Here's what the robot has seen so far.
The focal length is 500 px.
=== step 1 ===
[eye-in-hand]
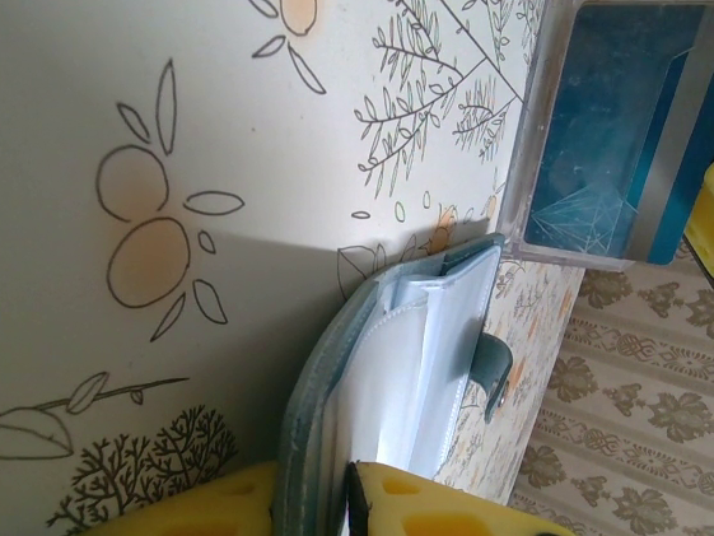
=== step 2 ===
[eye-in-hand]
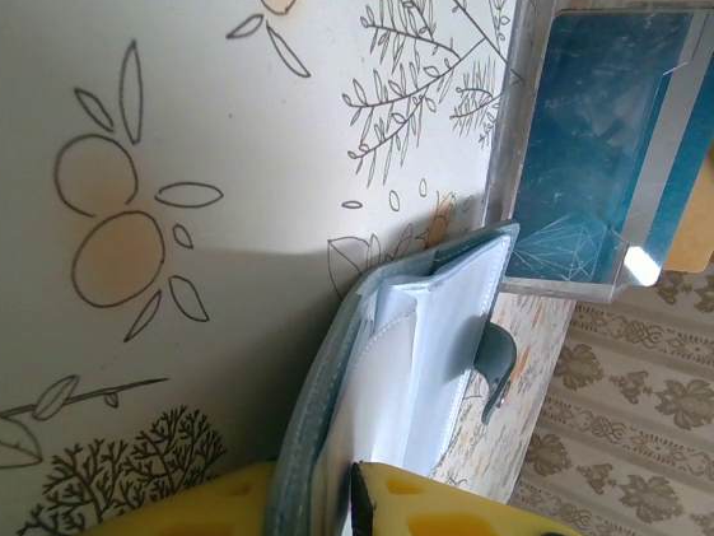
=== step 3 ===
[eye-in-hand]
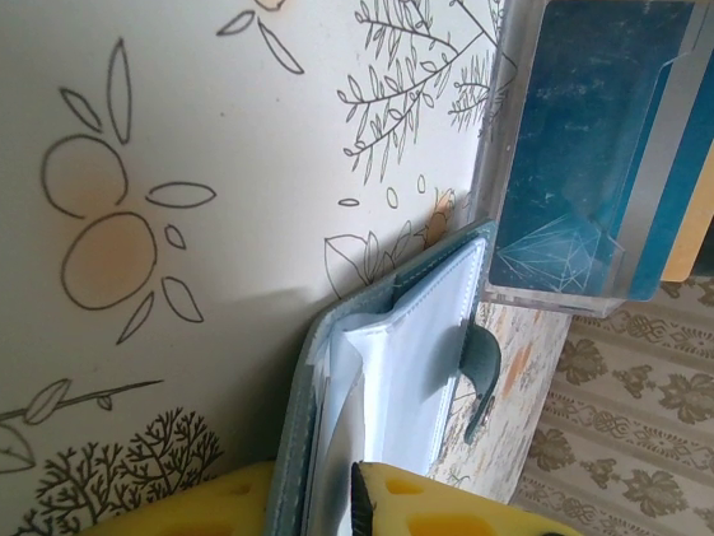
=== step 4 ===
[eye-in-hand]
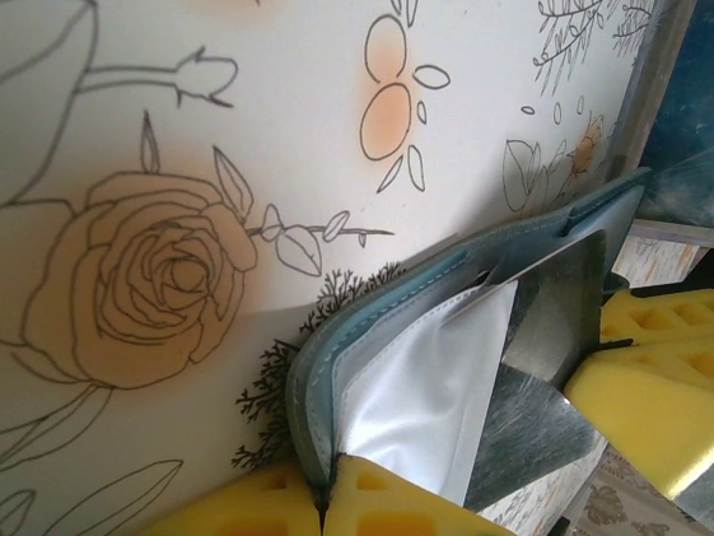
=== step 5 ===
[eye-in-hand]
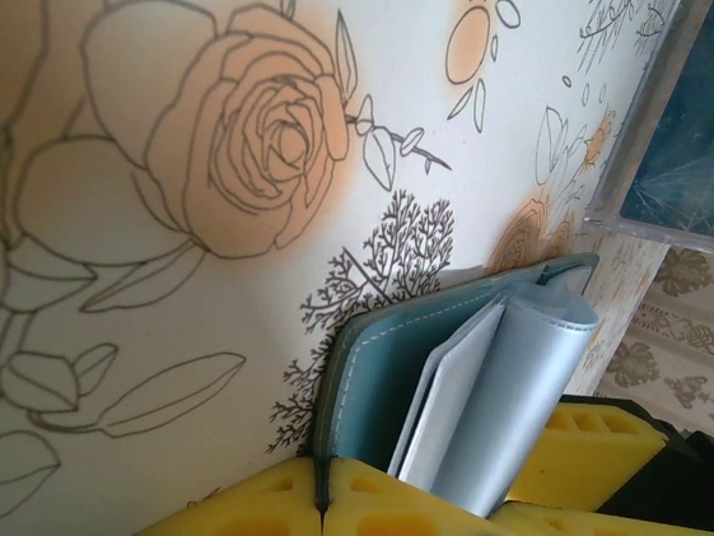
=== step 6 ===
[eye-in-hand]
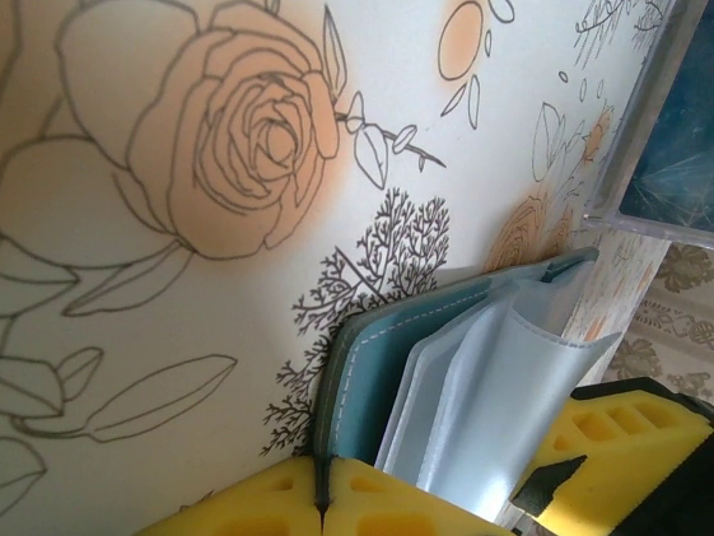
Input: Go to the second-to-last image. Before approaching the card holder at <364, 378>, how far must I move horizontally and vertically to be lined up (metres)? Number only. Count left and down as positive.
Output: [-0.008, -0.021]
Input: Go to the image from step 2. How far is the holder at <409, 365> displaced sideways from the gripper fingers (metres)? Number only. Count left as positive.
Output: -0.024
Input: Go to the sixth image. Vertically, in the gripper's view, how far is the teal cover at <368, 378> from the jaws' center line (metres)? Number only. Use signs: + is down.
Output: -0.021
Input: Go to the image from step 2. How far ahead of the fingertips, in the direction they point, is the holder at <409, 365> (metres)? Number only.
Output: 0.041
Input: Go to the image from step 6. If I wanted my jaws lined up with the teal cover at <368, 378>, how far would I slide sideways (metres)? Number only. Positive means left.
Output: -0.008
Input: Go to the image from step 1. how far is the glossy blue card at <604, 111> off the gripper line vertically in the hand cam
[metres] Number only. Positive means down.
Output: -0.056
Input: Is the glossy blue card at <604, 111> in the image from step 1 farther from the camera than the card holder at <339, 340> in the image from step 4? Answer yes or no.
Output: yes
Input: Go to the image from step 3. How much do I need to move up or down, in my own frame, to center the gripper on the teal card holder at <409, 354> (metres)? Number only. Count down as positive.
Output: -0.005
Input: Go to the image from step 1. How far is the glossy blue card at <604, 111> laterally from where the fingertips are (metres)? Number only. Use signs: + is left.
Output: -0.108
